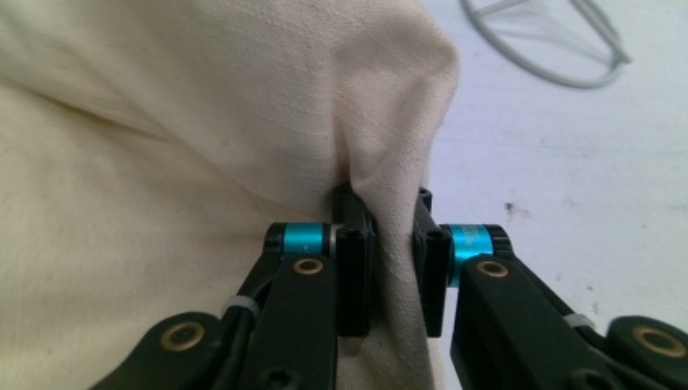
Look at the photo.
Operator: I want to know how far point (625, 288) is from the camera. Round it.
Robot: Roughly 7 inches
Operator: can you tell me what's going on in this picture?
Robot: a black gripper is pinching a fold of cream fabric over a pale surface, with a grey loop of something wire-like at the top right.
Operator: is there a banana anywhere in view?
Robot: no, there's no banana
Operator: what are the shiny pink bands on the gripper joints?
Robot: they're blue, not pink
Operator: Can you tell if point (661, 85) is closer to the camera than the cream cloth bag at pixel (203, 138)?
Robot: No
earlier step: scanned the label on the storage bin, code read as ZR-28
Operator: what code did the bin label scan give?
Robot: the bin label read ZR-28.
